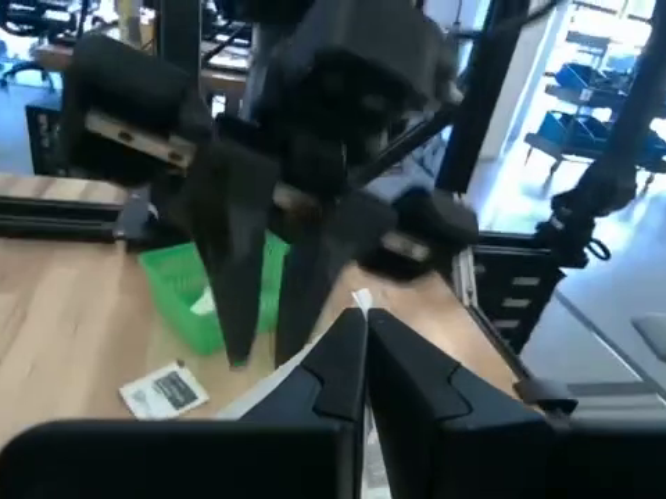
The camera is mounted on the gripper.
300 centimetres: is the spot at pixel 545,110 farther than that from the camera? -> yep
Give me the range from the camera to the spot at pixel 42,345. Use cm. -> 39.1 centimetres from the camera.
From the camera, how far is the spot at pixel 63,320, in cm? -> Close to 42.4 centimetres.
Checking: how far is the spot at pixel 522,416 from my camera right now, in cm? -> 5.7 centimetres.
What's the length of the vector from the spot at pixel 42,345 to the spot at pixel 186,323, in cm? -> 12.7 centimetres
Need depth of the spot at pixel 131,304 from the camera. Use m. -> 0.462 metres.
